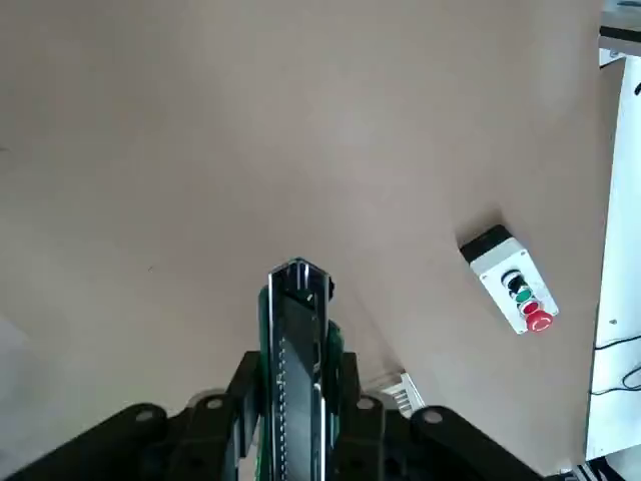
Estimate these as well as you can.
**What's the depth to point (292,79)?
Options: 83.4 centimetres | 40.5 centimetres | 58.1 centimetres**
40.5 centimetres

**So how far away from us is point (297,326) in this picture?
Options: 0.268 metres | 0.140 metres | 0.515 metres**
0.140 metres

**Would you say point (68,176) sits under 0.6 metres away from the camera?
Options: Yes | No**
Yes

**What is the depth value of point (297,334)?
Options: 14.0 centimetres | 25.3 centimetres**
14.0 centimetres

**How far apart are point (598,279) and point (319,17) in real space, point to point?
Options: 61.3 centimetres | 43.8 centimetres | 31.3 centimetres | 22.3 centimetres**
61.3 centimetres

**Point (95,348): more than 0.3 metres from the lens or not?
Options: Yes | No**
Yes

